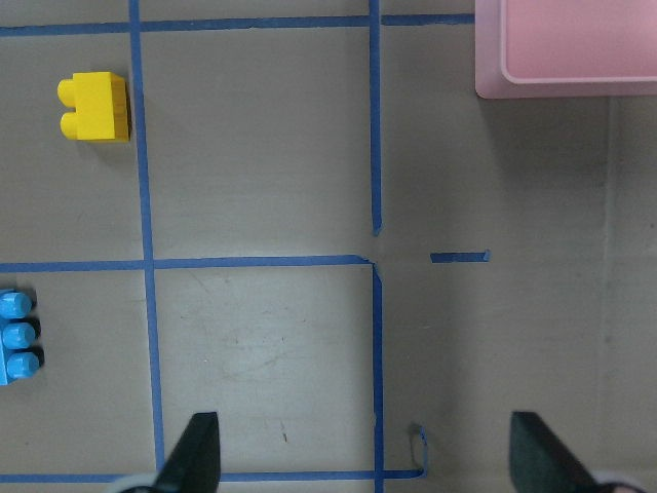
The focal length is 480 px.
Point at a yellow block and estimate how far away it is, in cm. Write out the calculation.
Position in the image: (95, 106)
Opposite edges: (92, 72), (95, 141)
Apparent size = √((95 − 92)² + (141 − 72)²) = 69 px
Physical size ≈ 6.5 cm
Distance = focal length × physical size / apparent size = 480 × 6.5 / 69 = 45.2 cm
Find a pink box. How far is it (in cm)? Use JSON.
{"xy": [565, 52], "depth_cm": 47.3}
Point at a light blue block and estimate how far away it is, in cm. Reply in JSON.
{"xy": [18, 334], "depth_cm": 48.4}
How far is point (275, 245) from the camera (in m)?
0.50
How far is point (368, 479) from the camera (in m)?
0.52
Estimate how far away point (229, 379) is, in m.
0.52
